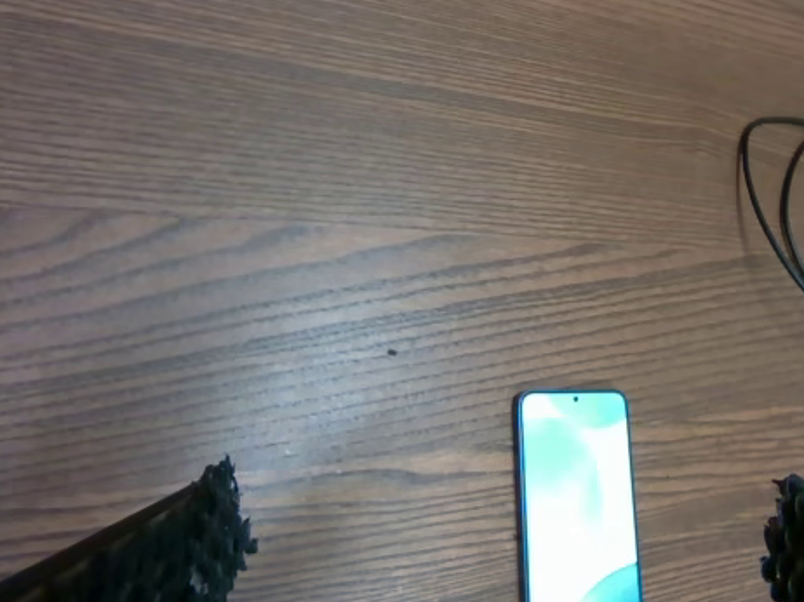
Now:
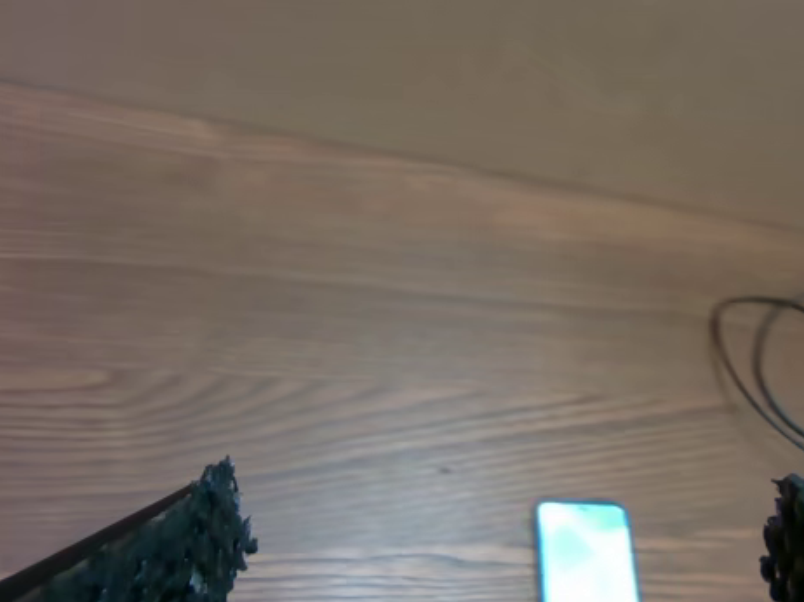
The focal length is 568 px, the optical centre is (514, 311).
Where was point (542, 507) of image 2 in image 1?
[525, 399]
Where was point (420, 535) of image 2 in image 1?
[358, 443]
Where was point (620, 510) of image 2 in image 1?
[619, 399]
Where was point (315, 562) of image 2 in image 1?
hidden
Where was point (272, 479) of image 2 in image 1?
[120, 376]
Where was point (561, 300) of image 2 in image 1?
[555, 103]
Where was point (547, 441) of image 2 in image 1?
[531, 307]
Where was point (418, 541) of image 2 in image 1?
[355, 453]
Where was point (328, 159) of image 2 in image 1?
out of view
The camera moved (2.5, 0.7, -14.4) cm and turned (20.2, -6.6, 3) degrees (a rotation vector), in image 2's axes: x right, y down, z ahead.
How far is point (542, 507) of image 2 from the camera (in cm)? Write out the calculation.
In image 1: (525, 399)
Lens distortion: small
Corrected for the turn = (525, 399) rotated by (-20.2, 6.6, -3) degrees = (608, 626)
Shift in y = 626 - 507 = 119 px
Pixels from centre = 626 - 311 = 315 px
Depth = (focal length × move down - pixels from centre × move ahead) / shift = (568 × 0.7 - 315 × (-14.4)) / 119 = (397.6 - (-4536)) / 119 = 4933.6 / 119 = 41.5 cm
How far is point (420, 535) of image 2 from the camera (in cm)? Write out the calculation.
In image 1: (358, 443)
Lens distortion: small
Corrected for the turn = (358, 443) rotated by (-20.2, 6.6, -3) degrees = (421, 685)
Shift in y = 685 - 535 = 150 px
Pixels from centre = 685 - 311 = 374 px
Depth = (focal length × move down - pixels from centre × move ahead) / shift = (568 × 0.7 - 374 × (-14.4)) / 150 = (397.6 - (-5385.6)) / 150 = 5783.2 / 150 = 38.6 cm
